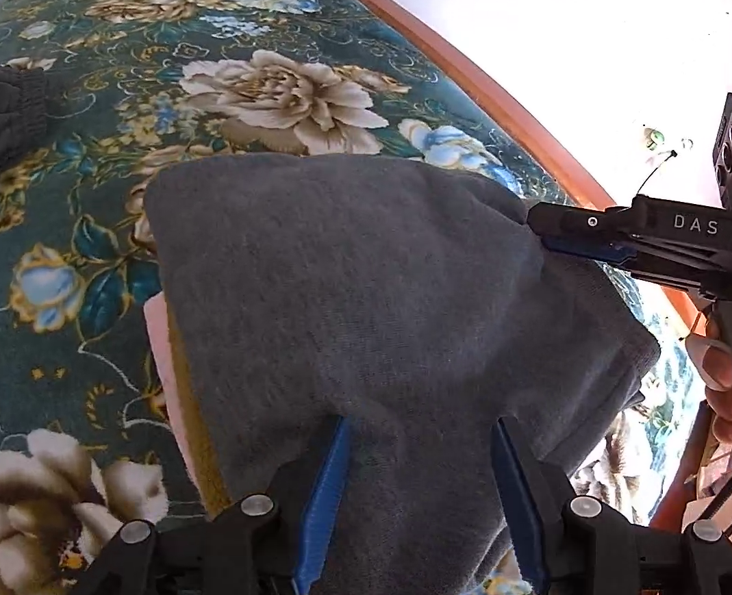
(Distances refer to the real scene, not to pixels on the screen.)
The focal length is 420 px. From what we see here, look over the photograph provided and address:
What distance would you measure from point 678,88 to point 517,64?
2.427ft

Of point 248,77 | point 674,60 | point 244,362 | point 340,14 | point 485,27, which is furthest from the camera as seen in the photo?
point 485,27

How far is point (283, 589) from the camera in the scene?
0.064 metres

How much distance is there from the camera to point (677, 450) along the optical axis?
0.406 m

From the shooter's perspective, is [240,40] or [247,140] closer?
[247,140]

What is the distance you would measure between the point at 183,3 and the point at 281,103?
0.400m

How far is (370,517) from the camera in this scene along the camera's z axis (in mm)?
111

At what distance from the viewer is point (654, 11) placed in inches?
42.33

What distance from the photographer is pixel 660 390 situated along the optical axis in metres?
0.446

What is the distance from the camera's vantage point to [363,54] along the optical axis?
0.662 metres

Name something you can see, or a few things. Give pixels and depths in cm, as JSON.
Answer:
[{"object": "folded grey knit garment", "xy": [382, 313], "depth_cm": 15.0}]

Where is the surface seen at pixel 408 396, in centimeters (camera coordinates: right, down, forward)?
(1.4, 3.3, 13.9)

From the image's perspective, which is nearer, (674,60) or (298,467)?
(298,467)

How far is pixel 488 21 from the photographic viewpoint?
1639 mm

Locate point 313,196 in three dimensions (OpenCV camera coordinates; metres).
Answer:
(-0.022, -0.042, 0.172)

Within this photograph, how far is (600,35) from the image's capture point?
4.221ft

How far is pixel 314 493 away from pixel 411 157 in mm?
491

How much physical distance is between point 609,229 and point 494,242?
0.057 metres
